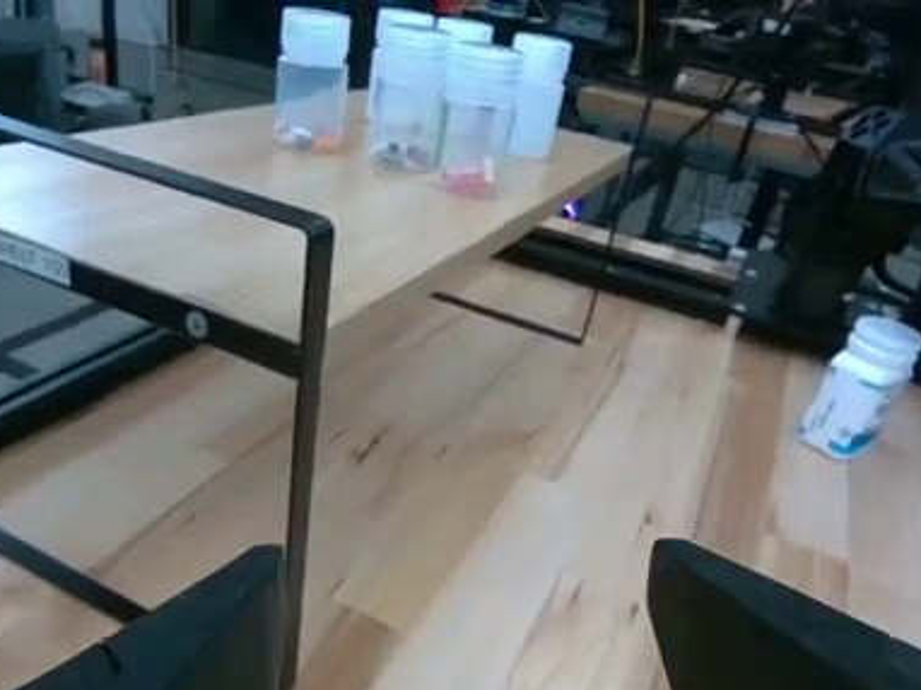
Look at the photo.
how far the small translucent bottle seen at column 300, row 73 from gripper fingers
The fingertips are 33.6 cm from the small translucent bottle seen at column 300, row 73.

